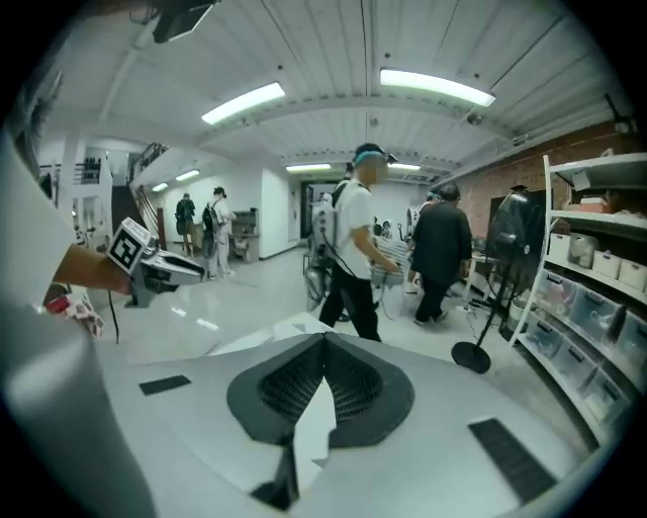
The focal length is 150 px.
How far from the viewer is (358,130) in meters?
2.478

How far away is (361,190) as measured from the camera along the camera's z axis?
0.759 metres

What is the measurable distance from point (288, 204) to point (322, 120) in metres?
3.051

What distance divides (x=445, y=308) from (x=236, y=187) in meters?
5.353

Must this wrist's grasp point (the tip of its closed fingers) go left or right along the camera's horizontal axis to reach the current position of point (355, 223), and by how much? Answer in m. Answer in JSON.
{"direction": "right", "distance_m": 0.179}

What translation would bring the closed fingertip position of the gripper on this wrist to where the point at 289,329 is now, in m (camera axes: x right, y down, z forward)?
(-0.125, 0.220, 0.460)

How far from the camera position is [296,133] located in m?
2.667

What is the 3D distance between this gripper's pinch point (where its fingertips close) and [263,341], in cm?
49.9

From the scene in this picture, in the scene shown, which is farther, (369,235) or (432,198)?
(432,198)

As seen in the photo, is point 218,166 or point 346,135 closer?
point 346,135

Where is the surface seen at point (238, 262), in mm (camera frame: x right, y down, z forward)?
(-2313, 53, 3836)

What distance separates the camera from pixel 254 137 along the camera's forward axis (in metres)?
2.626

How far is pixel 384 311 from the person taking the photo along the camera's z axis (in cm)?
192.6

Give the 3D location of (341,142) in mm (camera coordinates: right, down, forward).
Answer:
(431, -2805, 3058)

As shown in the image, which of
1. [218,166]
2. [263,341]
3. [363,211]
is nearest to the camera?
[263,341]

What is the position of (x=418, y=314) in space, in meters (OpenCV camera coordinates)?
(1.171, 0.660, 1.643)

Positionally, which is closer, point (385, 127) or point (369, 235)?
point (369, 235)

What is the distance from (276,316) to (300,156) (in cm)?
423.7

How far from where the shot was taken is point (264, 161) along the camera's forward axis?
3413mm

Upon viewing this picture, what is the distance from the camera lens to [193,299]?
193.0 cm

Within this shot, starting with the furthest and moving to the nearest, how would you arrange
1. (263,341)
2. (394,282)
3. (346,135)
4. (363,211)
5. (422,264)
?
(346,135)
(422,264)
(394,282)
(363,211)
(263,341)

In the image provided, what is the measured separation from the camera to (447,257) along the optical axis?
1.233 metres

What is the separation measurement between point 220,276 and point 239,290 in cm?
88.9

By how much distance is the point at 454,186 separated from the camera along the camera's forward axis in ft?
3.914

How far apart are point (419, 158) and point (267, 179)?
410.5 centimetres

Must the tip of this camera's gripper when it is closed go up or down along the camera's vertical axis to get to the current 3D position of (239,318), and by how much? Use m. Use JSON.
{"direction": "down", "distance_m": 0.662}

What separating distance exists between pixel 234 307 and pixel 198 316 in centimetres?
49.7
